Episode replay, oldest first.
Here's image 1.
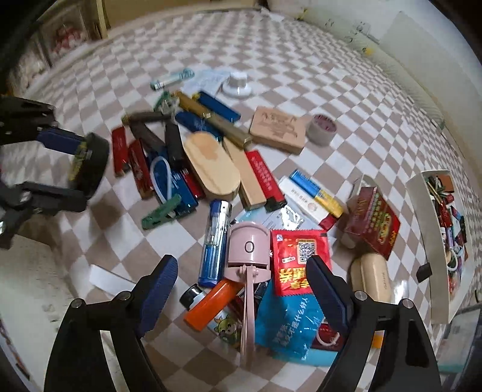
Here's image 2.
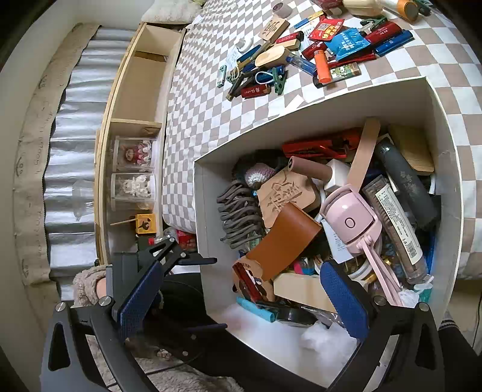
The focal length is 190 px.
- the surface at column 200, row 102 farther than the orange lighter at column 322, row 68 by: 32.3 cm
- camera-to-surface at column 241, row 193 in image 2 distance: 27.3 cm
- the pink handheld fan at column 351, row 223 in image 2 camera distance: 13.4 cm
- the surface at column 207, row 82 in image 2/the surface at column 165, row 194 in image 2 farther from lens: The surface at column 165, row 194 in image 2
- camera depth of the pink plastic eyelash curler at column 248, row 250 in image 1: 15.1 cm
